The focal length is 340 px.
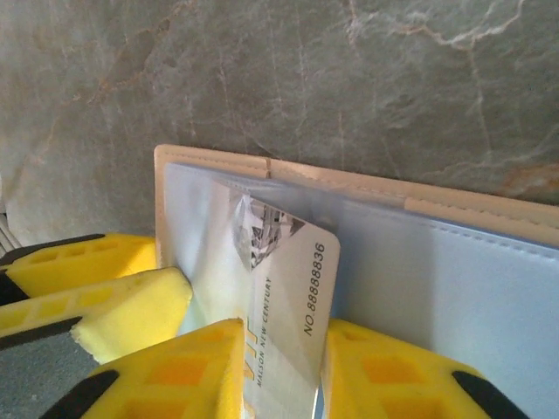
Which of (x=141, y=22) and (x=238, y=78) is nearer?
(x=238, y=78)

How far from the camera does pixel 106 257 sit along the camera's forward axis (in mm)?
141

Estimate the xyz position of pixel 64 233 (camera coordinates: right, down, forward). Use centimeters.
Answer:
(-17.6, 2.2, 27.3)

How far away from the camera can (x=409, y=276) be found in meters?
0.075

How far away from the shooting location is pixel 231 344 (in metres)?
0.075

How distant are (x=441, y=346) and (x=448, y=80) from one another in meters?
0.056

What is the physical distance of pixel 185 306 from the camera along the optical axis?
127mm

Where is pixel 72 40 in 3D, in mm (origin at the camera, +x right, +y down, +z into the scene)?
(-124, -98, 199)

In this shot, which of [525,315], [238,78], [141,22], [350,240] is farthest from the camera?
[141,22]

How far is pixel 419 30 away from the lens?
71 millimetres

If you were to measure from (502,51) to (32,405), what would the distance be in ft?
0.469

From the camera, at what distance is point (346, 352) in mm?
71

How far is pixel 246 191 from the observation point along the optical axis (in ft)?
0.320

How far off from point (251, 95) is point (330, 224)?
0.163 feet

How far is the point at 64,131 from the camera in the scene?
0.233m

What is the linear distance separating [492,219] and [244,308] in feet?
0.230

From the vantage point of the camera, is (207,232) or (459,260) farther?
(207,232)
